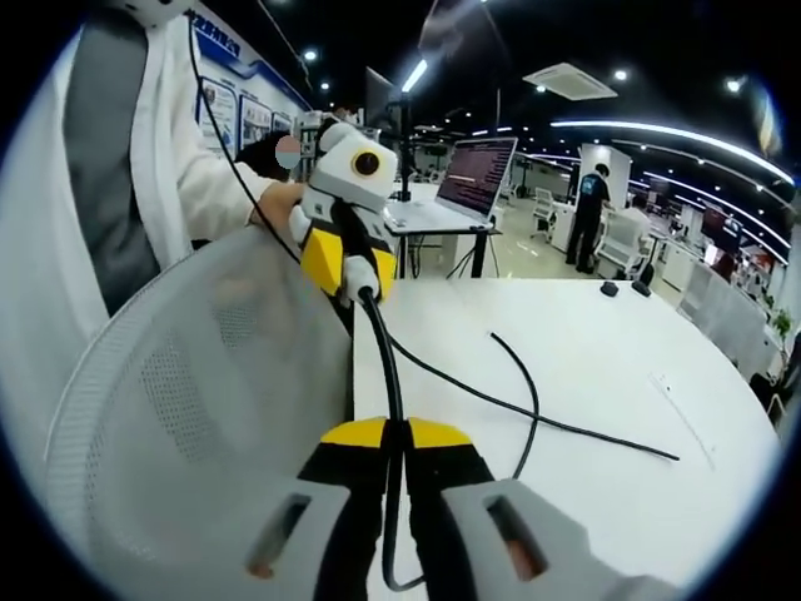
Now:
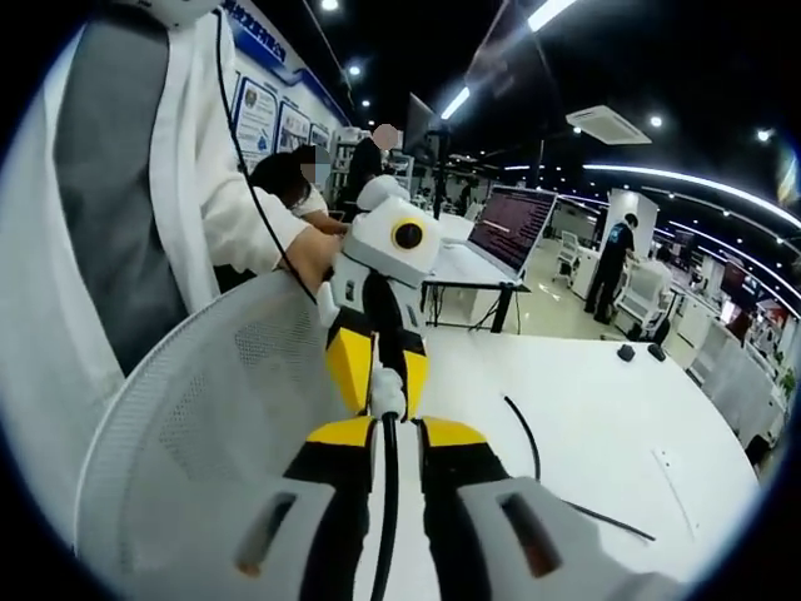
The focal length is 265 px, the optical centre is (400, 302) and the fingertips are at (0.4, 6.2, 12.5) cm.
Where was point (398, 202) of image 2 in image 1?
[355, 137]
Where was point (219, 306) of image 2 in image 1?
[194, 259]
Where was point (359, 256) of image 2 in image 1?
[324, 186]
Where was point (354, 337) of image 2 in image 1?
[326, 235]
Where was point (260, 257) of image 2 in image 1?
[233, 217]
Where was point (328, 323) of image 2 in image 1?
[301, 236]
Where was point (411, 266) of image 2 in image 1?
[371, 191]
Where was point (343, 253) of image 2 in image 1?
[309, 185]
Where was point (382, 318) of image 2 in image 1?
[349, 228]
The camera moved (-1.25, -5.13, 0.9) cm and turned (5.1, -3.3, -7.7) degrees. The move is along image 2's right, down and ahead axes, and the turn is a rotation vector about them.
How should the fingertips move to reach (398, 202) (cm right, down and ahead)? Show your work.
In image 1: (355, 137)
Lens distortion: too large to triangulate
Depth by eye ~ 19.8 cm
Right of the camera ~ -0.1 cm
Down from the camera ~ -7.8 cm
Offset = (right, down, depth) - fingertips = (-0.1, -7.8, 19.8) - (0.4, 6.2, 12.5) = (-0.5, -14.0, 7.3) cm
Between the fingers? no
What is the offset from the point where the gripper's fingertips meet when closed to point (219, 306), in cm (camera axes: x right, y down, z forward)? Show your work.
In image 1: (194, 259)
Lens distortion: too large to triangulate
Depth by eye ~ 19.1 cm
Right of the camera ~ -15.7 cm
Down from the camera ~ 0.4 cm
Offset = (right, down, depth) - fingertips = (-15.7, 0.4, 19.1) - (0.4, 6.2, 12.5) = (-16.1, -5.8, 6.6) cm
Between the fingers? no
